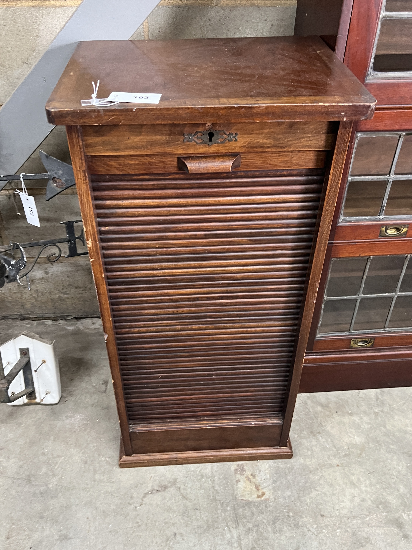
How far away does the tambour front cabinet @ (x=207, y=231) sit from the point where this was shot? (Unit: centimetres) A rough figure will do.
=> About 123 centimetres.
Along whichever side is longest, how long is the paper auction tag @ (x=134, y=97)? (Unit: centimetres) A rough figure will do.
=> 9 centimetres.
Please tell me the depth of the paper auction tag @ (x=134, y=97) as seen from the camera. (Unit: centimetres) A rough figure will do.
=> Estimated at 105 centimetres.
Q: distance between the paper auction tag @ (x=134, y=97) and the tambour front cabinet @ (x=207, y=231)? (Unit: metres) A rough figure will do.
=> It's about 0.30 metres.
